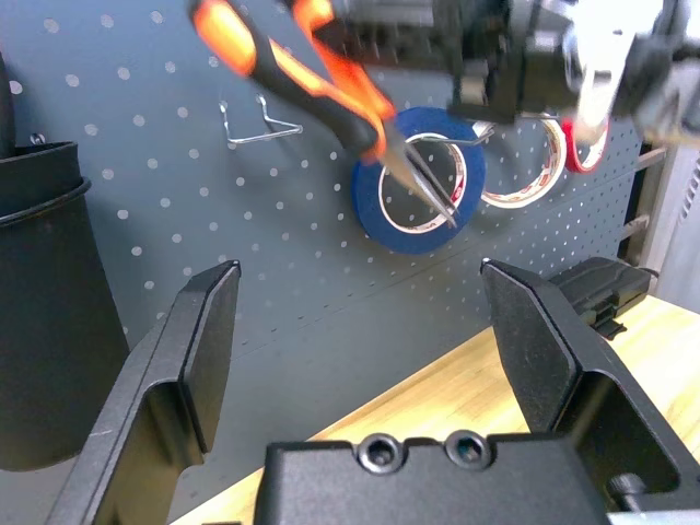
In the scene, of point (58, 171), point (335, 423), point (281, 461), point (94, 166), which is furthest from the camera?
point (335, 423)

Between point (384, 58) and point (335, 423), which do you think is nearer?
point (384, 58)

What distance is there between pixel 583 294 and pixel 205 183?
484 millimetres

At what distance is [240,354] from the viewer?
333mm

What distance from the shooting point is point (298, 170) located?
0.308 metres

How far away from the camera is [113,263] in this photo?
0.254m

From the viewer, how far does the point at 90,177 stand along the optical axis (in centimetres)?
23.3

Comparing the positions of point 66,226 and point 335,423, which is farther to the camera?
point 335,423

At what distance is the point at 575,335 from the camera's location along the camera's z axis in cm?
8.9

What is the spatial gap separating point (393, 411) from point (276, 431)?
123mm

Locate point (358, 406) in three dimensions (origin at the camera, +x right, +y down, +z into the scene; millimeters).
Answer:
(10, 145, 447)

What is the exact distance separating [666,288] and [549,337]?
1102 mm

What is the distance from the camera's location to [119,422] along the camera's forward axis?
7.0cm

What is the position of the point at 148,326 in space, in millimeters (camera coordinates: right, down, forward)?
(-131, 39, 281)

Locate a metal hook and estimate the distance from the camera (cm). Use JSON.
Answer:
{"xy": [269, 136], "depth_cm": 25.9}

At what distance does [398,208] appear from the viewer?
0.374 metres

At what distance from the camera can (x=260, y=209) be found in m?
0.301

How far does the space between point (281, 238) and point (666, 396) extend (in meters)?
0.429
